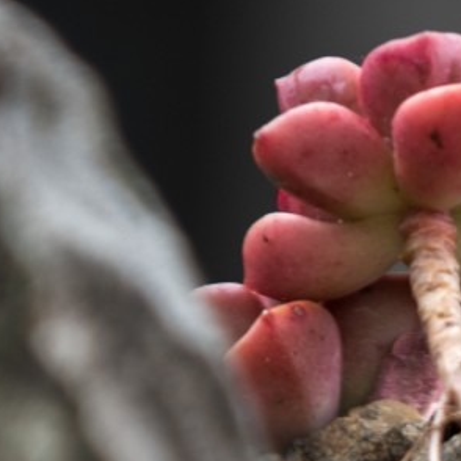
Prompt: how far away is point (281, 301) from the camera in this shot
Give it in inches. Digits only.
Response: 8.9

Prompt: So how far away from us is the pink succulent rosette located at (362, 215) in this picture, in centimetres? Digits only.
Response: 21.9

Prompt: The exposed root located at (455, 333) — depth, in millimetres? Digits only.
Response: 206

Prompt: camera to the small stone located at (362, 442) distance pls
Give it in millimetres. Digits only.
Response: 215

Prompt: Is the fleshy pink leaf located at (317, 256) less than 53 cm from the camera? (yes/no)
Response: yes

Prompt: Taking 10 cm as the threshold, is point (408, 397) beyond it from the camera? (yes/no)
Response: yes

